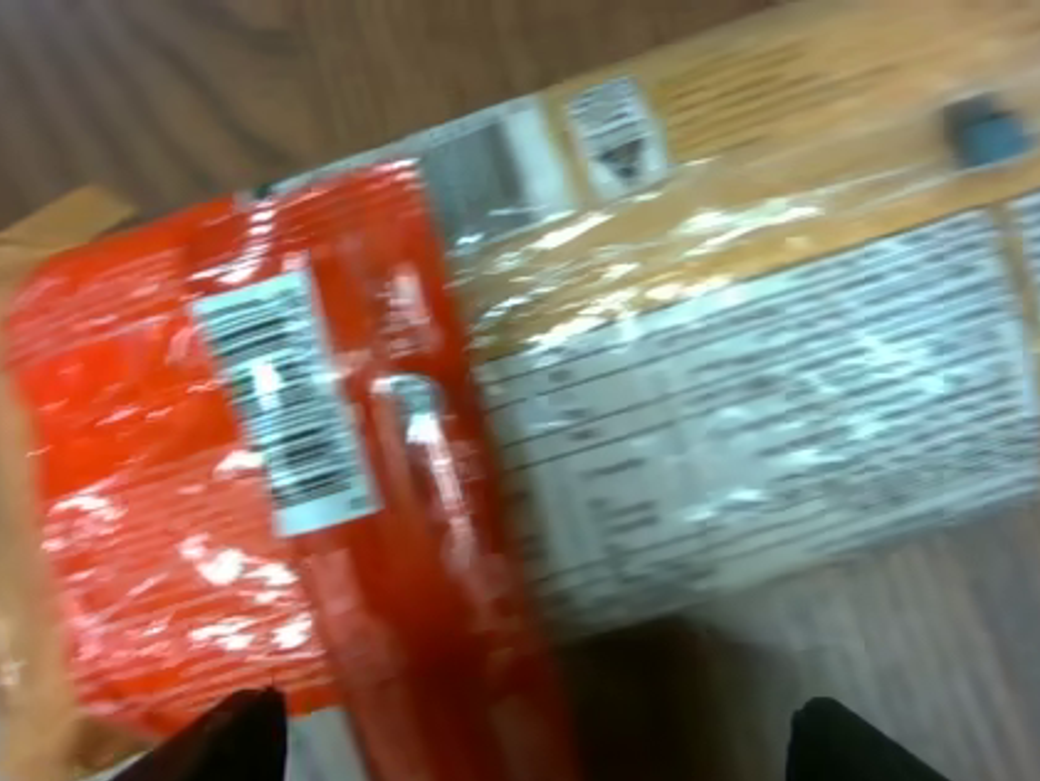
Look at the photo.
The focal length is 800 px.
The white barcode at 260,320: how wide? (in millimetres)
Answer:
I'd estimate 13 mm.
